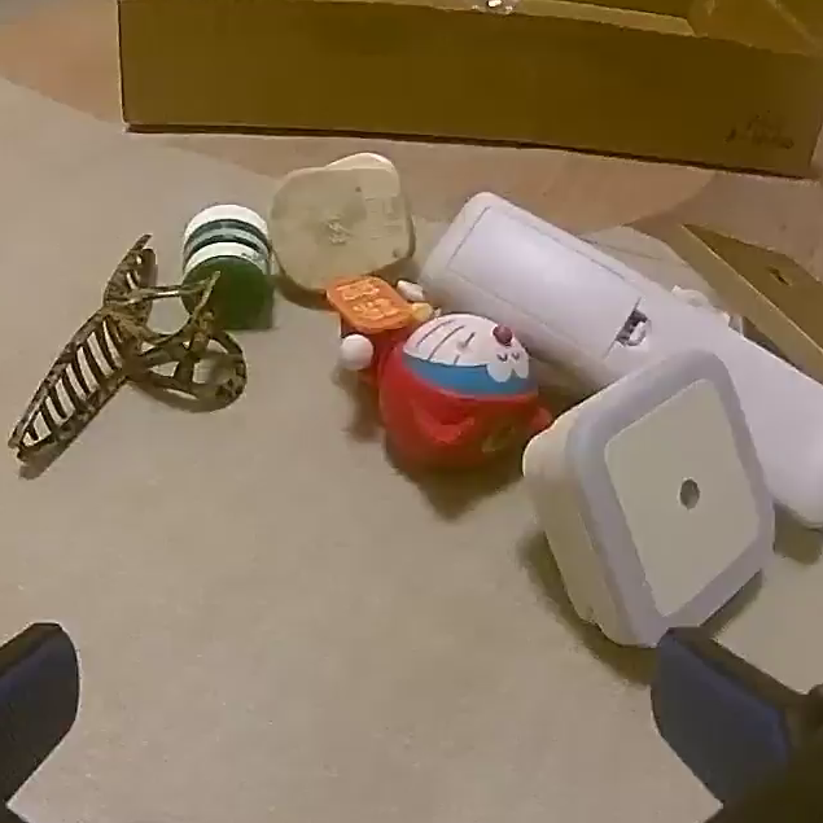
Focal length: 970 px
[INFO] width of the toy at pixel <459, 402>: 4.3 centimetres
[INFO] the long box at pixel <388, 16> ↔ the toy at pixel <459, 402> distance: 20.7 centimetres
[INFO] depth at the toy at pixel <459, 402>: 26.2 centimetres
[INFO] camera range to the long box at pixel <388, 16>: 38.8 centimetres
